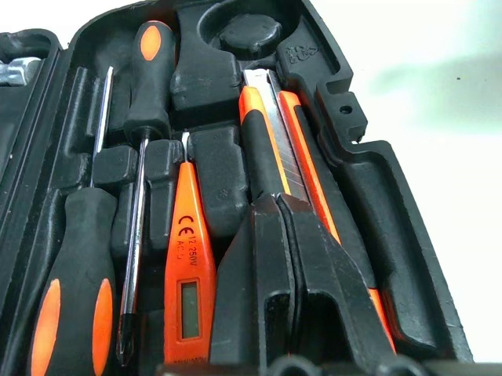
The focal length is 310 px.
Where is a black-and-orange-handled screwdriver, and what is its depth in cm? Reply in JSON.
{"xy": [72, 337], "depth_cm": 9.3}
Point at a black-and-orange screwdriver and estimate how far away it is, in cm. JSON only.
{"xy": [271, 110], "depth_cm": 13.8}
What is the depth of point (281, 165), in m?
0.119
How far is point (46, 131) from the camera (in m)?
0.138
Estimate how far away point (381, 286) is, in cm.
9.6
